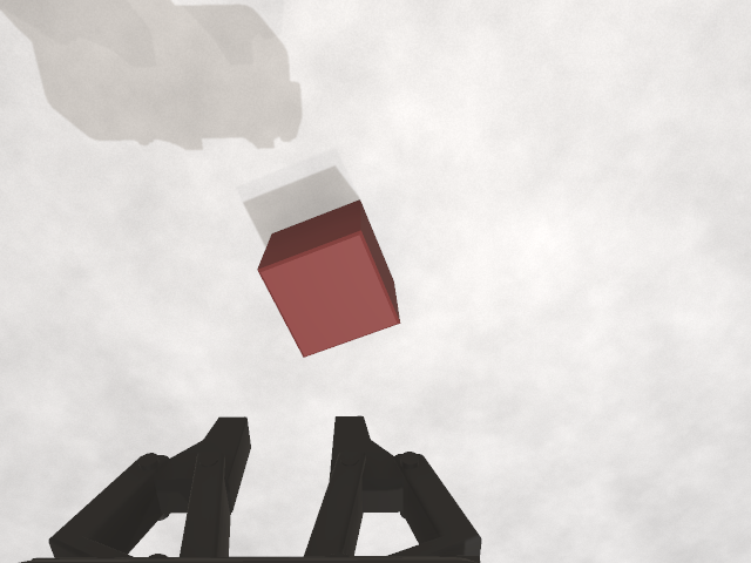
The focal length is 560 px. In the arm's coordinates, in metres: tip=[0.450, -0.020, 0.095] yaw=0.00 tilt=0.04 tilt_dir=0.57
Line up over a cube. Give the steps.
Cube: pixel (330, 279)
Where the gripper would land: (315, 280)
Error right in the image ≈ 0.007 m
Error up in the image ≈ 0.000 m
Image right, in the arm's axes = (cos(yaw), sin(yaw)) = (cos(0.00), sin(0.00)) = (1.000, 0.000)
Image up, in the arm's axes = (-sin(yaw), cos(yaw)) = (0.000, 1.000)
Move = error right × image right + error up × image up = 0.007 × (1.000, 0.000) + 0.000 × (0.000, 1.000) = (0.007, 0.000) m
New position = tip + move = (0.450, -0.020) + (0.007, 0.000) = (0.457, -0.020) m
Length of the move = √(0.007² + 0.000²) = 0.007 m
Lined up before the move (within 0.02 m)? 0.007 < 0.02, so yes
